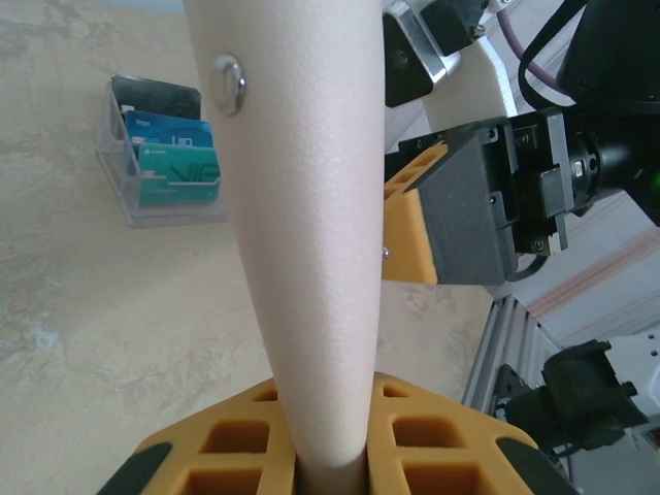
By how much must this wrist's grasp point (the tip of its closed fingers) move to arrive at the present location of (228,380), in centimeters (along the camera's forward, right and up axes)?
(22.4, -7.8, -7.3)

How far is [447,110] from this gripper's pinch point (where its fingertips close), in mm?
154

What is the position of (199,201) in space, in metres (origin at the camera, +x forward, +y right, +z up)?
(0.411, -0.129, 0.044)

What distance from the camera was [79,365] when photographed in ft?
0.863

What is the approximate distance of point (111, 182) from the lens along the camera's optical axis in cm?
36.9

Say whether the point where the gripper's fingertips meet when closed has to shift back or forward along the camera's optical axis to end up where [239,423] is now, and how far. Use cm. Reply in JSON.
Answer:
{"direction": "back", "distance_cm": 2.3}

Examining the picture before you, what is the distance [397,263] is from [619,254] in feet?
2.186

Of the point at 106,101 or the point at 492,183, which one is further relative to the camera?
the point at 106,101

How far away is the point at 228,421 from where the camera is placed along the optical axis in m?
0.071

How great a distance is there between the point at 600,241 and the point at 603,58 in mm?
568

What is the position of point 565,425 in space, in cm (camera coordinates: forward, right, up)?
(40.3, 24.3, -18.3)

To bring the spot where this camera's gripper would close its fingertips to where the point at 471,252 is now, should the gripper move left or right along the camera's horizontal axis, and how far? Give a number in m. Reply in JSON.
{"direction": "right", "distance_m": 0.054}

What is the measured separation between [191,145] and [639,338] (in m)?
0.482

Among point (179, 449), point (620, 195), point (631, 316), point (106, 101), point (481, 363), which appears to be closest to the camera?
point (179, 449)

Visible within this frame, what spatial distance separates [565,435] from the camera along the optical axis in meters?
0.413

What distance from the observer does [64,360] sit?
0.260 meters

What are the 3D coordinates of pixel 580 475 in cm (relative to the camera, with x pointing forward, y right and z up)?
(51.8, 33.1, -30.1)

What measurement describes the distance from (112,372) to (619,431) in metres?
0.444

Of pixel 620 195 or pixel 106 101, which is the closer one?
pixel 106 101

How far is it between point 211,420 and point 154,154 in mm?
332

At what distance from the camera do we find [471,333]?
0.582m

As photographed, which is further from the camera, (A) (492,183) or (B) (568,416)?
(B) (568,416)

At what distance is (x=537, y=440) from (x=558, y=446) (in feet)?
0.065

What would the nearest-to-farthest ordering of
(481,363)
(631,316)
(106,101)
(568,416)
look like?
(106,101) < (568,416) < (481,363) < (631,316)

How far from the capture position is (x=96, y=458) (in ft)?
0.781

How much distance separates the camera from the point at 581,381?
0.401 meters

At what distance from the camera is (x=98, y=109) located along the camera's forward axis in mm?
420
